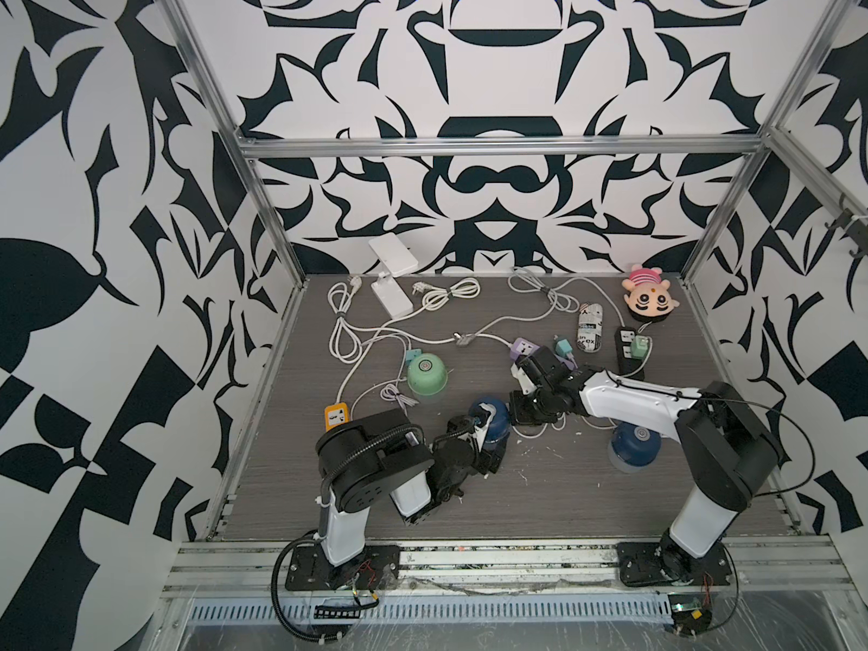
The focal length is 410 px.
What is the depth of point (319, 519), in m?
0.559
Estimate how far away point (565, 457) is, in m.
0.888
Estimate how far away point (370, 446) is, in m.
0.466
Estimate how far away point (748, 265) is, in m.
0.998
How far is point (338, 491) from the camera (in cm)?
48.5
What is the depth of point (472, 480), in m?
0.856
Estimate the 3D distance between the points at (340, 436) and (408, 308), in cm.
63.6
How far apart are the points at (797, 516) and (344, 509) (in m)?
0.927
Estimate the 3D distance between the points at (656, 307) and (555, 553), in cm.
63.4
